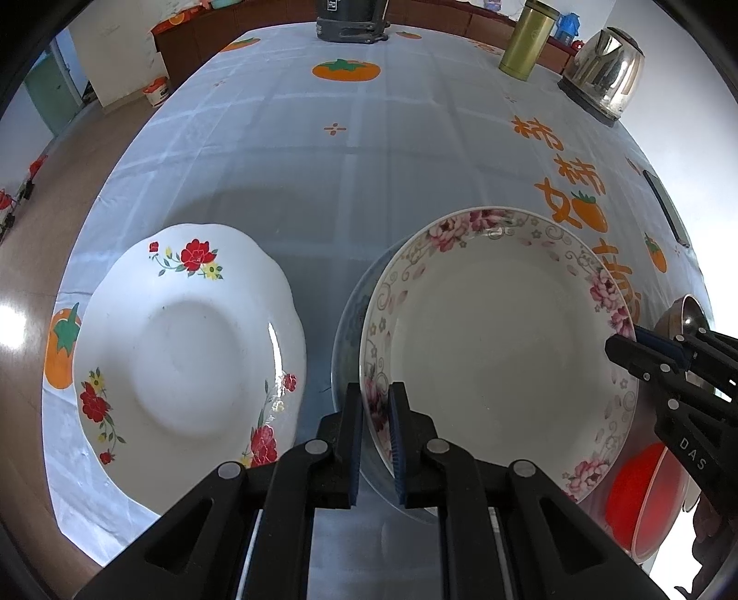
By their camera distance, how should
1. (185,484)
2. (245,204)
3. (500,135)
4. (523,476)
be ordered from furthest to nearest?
(500,135)
(245,204)
(185,484)
(523,476)

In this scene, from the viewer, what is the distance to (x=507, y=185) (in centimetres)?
21.5

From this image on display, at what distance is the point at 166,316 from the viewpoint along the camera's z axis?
15.7cm

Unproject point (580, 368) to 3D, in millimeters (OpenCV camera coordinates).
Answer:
(137, 33, 148)

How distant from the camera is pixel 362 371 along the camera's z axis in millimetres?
116

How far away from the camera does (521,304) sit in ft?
0.505

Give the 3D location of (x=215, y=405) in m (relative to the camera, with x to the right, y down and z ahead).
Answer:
(-0.092, 0.051, 0.144)

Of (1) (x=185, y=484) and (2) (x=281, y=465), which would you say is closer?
(2) (x=281, y=465)

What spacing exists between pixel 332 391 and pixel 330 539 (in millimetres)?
92

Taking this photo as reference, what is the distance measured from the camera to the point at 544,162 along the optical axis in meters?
0.237

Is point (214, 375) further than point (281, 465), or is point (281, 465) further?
point (214, 375)

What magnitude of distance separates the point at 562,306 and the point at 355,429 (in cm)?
15.1

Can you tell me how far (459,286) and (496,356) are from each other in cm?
4.5

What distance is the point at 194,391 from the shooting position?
145 millimetres

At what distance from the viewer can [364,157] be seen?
209 mm

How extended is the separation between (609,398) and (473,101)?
1.151 ft

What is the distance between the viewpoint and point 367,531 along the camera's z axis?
0.428 feet
